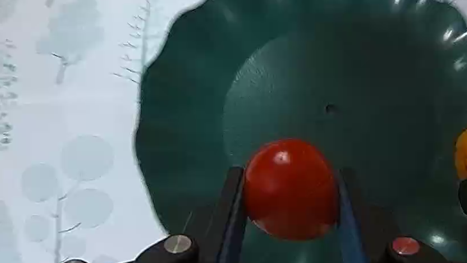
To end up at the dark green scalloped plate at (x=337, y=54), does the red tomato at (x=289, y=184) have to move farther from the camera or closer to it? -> farther
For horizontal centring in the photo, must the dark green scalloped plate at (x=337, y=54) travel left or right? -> left
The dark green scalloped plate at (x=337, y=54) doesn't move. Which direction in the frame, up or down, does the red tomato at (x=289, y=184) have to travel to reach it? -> up
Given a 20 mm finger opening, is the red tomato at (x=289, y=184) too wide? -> Yes
